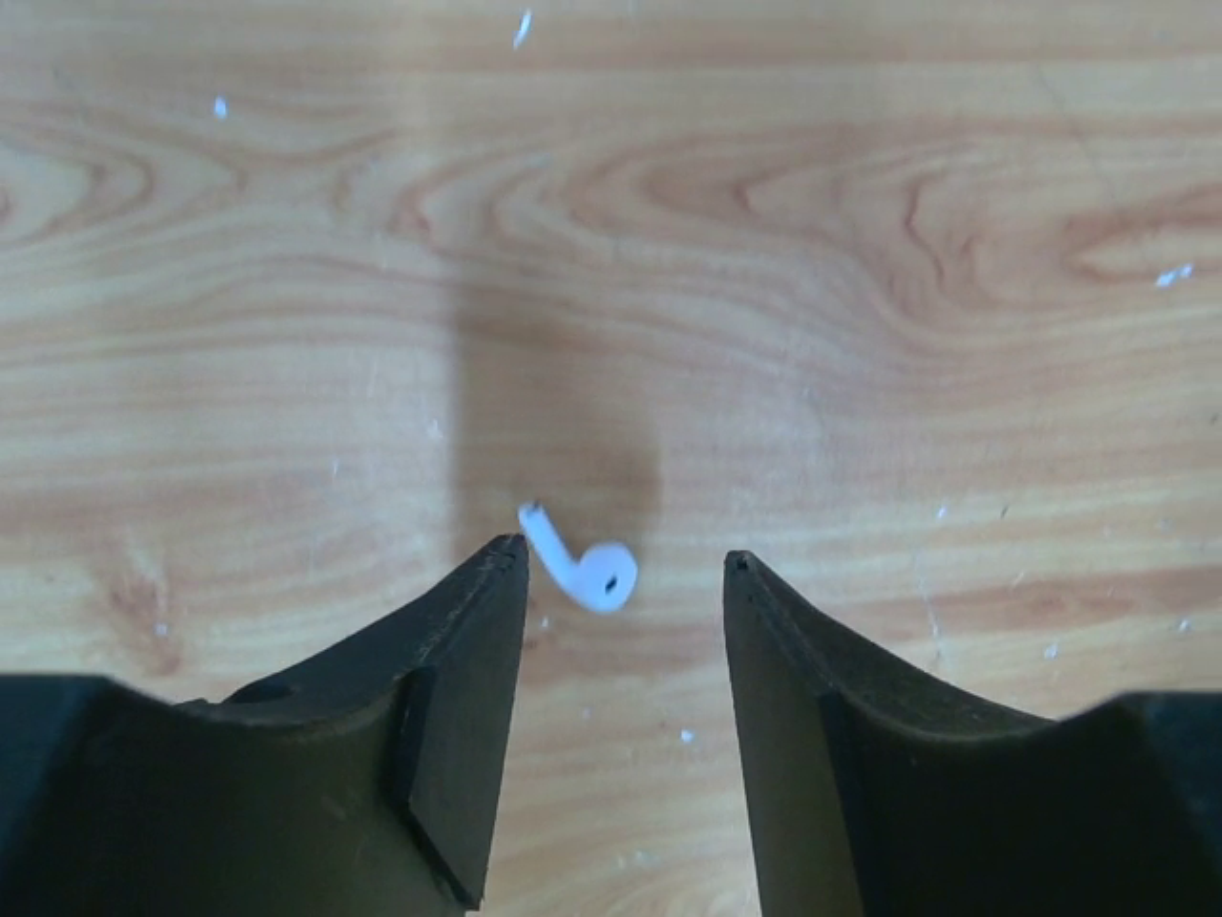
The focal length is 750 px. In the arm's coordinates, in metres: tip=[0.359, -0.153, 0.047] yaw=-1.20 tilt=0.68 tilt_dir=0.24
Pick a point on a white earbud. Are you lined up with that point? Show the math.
White earbud: pixel (600, 581)
Going straight down, the gripper lands at: (606, 513)
Offset right in the picture ~ -0.001 m
Offset up in the picture ~ -0.018 m
Picture right, in the arm's axes = (cos(yaw), sin(yaw)) = (cos(-1.20), sin(-1.20)) = (0.362, -0.932)
Picture up, in the arm's axes = (-sin(yaw), cos(yaw)) = (0.932, 0.362)
Move = offset right * picture right + offset up * picture up = -0.001 * (0.362, -0.932) + (-0.018) * (0.932, 0.362) = (-0.017, -0.006) m
Goal = tip + move = (0.359, -0.153) + (-0.017, -0.006) = (0.342, -0.159) m
Length of the move = sqrt((-0.017)**2 + (-0.006)**2) = 0.018 m
Lined up (within 0.02 m)? 0.018 < 0.02, so yes
